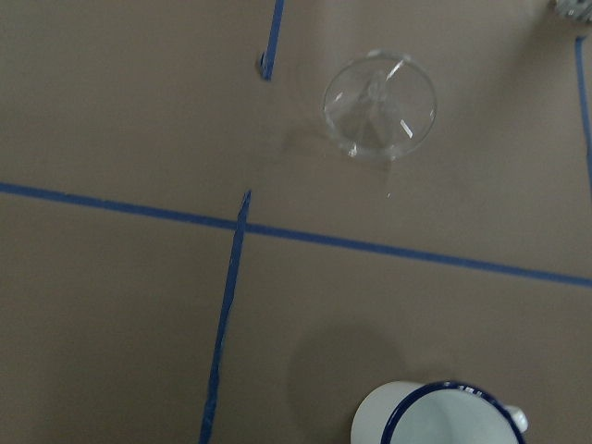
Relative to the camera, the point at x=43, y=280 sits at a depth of 38 cm.
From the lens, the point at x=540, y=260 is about 46 cm away.
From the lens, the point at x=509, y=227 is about 46 cm away.
